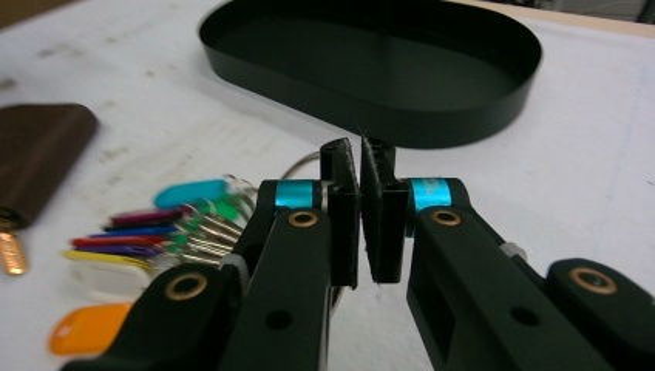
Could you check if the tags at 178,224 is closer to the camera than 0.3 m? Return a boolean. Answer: True
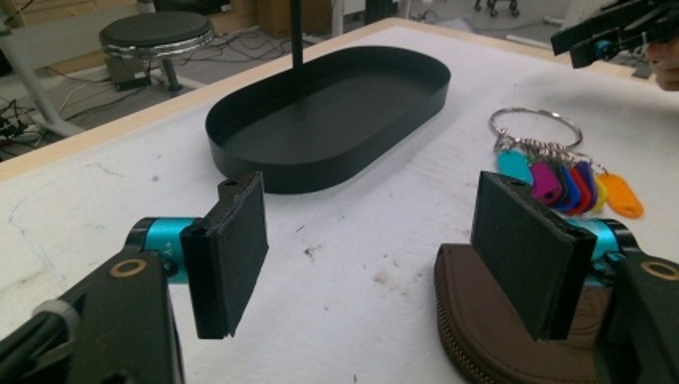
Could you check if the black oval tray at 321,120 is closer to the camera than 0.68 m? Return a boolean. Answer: True
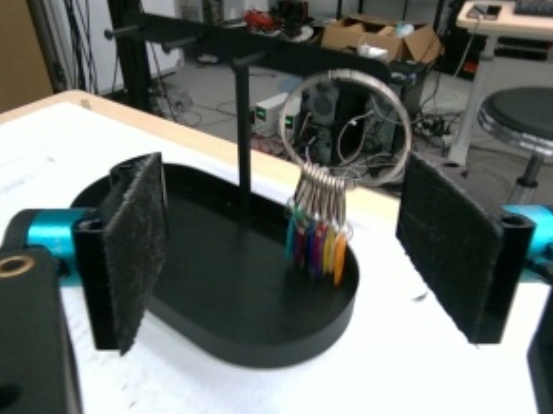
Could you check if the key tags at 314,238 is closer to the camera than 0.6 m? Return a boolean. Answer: True
